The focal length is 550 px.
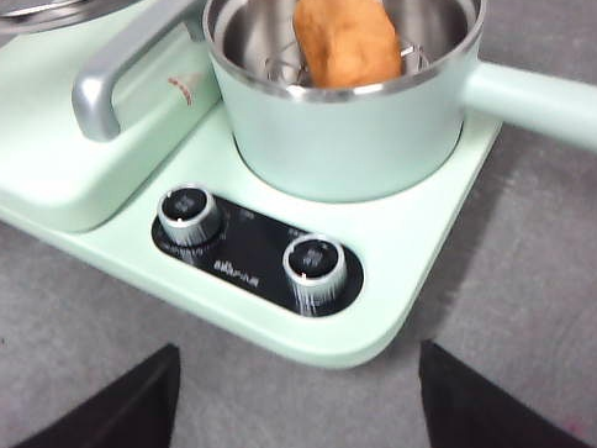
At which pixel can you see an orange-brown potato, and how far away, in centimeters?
(344, 32), 30.6 centimeters

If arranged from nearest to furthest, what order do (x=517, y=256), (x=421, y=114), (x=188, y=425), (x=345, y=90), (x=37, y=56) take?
(x=345, y=90)
(x=421, y=114)
(x=188, y=425)
(x=517, y=256)
(x=37, y=56)

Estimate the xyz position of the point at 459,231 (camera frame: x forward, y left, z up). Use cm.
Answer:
(38.5, -11.1, -0.5)

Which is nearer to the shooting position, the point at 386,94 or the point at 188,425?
the point at 386,94

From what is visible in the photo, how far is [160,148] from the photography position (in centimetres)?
36.5

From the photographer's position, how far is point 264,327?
0.29 metres

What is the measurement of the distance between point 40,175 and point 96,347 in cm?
11.4

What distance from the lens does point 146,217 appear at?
1.130 ft

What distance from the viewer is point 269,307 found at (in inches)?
11.73

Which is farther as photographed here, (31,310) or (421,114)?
(31,310)

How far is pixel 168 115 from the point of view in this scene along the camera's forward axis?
363 mm

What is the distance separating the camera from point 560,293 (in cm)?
34.8

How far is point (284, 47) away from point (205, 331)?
0.20 m

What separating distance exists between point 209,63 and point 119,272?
0.512 ft

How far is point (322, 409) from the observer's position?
319 mm

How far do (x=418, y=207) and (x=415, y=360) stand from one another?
91 millimetres

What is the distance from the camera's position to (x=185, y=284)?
0.31 m

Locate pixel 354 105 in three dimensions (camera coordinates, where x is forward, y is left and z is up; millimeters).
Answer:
(276, -28, 59)
